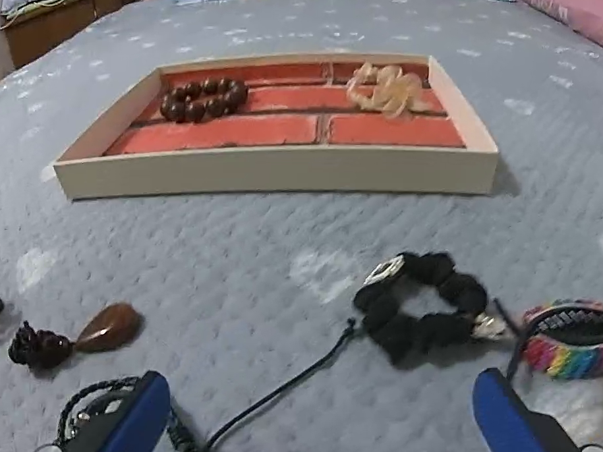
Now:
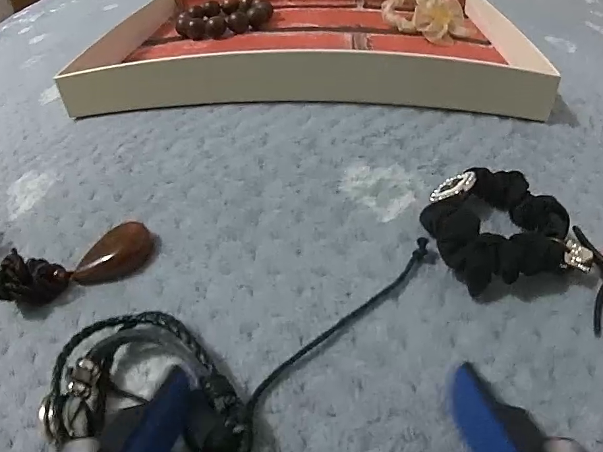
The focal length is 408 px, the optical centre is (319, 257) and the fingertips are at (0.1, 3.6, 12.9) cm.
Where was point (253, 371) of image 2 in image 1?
[212, 425]
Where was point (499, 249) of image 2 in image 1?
[410, 328]
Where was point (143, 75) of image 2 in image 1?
[129, 167]
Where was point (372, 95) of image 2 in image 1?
[325, 184]
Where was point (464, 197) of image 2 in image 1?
[393, 280]
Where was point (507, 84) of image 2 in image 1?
[446, 166]
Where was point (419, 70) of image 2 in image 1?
[365, 162]
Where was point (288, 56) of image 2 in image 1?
[253, 154]
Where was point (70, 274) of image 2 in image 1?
[72, 344]
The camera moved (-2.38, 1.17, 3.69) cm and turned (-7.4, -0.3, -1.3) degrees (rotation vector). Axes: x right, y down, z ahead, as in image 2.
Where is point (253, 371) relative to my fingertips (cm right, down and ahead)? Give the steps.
In image 1: (212, 425)
Lens distortion: too large to triangulate
Estimated depth ≈ 12.6 cm
Right of the camera ≈ -2.1 cm
Down from the camera ≈ 3.7 cm
Offset = (right, down, depth) - fingertips = (-2.1, 3.7, 12.6) - (0.1, 3.6, 12.9) = (-2.2, 0.1, -0.3) cm
If I closed now, would that point be between the fingertips? maybe
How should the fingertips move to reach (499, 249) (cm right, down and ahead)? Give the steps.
In image 1: (410, 328)
Lens distortion: too large to triangulate
Estimated depth ≈ 13.6 cm
Right of the camera ≈ 6.4 cm
Down from the camera ≈ -0.3 cm
Offset = (right, down, depth) - fingertips = (6.4, -0.3, 13.6) - (0.1, 3.6, 12.9) = (6.3, -3.9, 0.7) cm
If I closed now, would that point be between the fingertips? no
